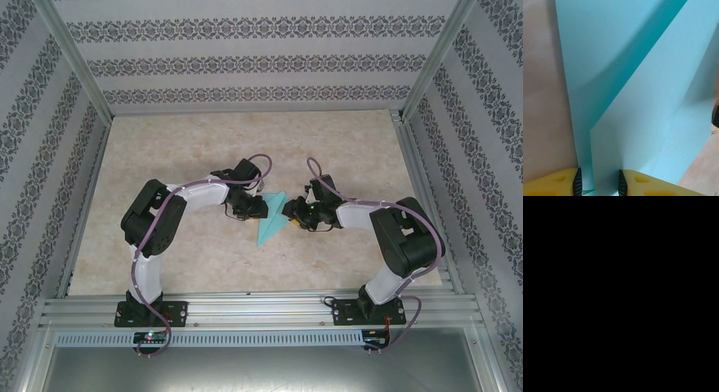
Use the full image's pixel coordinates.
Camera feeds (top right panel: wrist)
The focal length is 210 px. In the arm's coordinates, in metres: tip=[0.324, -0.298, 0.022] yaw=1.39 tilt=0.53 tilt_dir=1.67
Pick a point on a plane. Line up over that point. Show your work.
Plane: pixel (644, 81)
Going straight down, the gripper lands at: (597, 175)
Gap right in the image ~ 0.025 m
Gap up in the image ~ 0.042 m
Image right, in the arm's axes = (cos(yaw), sin(yaw)) = (cos(1.39), sin(1.39)) = (0.180, 0.984)
Image up, in the arm's axes = (-sin(yaw), cos(yaw)) = (-0.984, 0.180)
Move = gap right * image right + gap up * image up = 0.025 * (0.180, 0.984) + 0.042 * (-0.984, 0.180) = (-0.037, 0.032) m
Target = tip + move = (0.324, -0.298) + (-0.037, 0.032) = (0.287, -0.266) m
Length of the move = sqrt((-0.037)**2 + 0.032**2) = 0.049 m
Lined up to begin with (within 0.02 m)? 0.049 >= 0.02, so no
